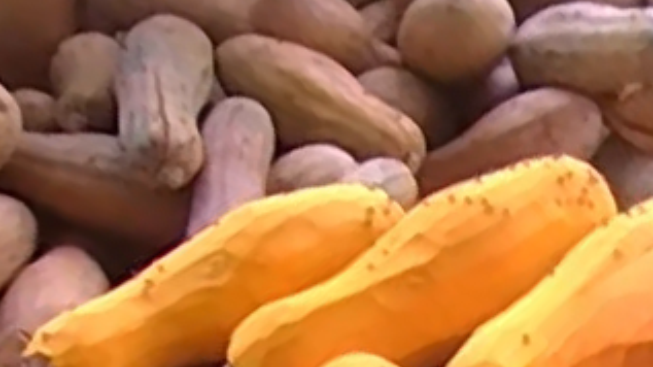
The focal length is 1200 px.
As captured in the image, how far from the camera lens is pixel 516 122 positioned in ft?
4.869

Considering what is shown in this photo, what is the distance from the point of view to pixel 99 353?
93.6 cm

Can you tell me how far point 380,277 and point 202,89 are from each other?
592 mm

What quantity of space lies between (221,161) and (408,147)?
0.221m

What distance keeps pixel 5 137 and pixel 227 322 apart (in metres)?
0.539

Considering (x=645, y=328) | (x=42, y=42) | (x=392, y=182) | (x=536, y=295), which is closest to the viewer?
(x=645, y=328)

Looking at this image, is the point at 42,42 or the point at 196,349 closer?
the point at 196,349

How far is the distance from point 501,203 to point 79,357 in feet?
1.169

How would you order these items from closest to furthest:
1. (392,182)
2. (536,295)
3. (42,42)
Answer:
1. (536,295)
2. (392,182)
3. (42,42)

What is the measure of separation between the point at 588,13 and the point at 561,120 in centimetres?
13.6

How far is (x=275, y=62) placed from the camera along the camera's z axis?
4.688 feet

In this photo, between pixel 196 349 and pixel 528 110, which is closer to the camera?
pixel 196 349

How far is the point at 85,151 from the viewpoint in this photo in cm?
140.5

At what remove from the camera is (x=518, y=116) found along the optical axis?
149.6 centimetres

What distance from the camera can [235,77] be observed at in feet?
4.834

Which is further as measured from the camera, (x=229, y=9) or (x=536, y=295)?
(x=229, y=9)

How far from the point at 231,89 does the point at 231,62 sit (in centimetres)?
4.0

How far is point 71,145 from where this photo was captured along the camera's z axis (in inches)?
55.71

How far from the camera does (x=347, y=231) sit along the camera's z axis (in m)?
1.009

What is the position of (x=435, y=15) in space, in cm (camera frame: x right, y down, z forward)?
(14.0, -21.4, 152.8)

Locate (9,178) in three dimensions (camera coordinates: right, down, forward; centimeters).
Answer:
(-35.7, -0.6, 136.7)

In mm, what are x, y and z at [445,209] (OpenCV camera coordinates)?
(98, 21, 973)

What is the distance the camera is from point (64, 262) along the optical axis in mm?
1339
